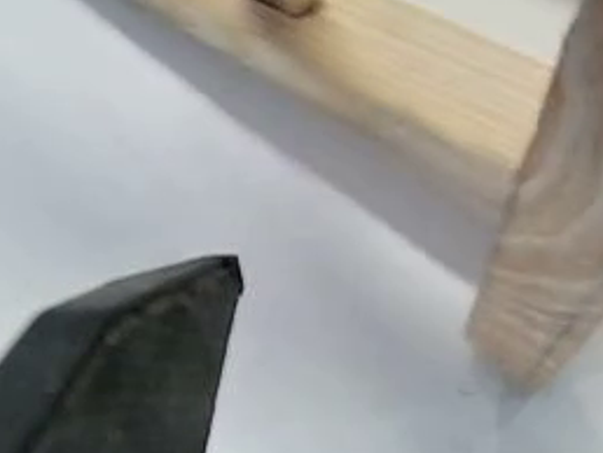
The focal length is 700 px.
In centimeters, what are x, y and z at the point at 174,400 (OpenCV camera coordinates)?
(-1.4, 2.0, 8.2)

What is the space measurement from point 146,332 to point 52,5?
247 mm

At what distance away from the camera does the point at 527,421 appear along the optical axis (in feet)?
0.559

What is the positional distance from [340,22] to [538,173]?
0.470ft

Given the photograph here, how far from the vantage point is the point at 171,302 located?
8.1cm

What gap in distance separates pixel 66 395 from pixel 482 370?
13.7 cm

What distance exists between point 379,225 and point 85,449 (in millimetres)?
159

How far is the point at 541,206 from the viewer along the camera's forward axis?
0.109m

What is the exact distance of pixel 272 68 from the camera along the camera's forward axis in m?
0.238

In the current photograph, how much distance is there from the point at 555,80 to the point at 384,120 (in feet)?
0.421

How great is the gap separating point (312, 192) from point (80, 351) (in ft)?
0.539

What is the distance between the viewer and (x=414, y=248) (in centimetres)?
20.8

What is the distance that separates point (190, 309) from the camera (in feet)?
0.281

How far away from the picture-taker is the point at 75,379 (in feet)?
0.211

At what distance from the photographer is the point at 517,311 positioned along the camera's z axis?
0.135 meters

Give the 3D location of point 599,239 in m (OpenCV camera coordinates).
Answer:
(0.045, 0.002, 0.102)

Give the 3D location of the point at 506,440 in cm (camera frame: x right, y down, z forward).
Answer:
(5.1, 5.3, 16.9)

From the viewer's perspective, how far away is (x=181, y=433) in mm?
83
